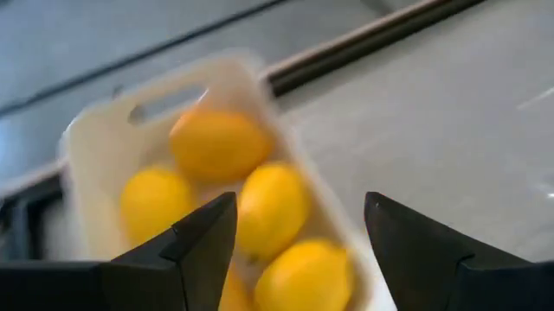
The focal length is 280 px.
Right now, the yellow fruit at (306,281) is 63 mm from the gripper tips.
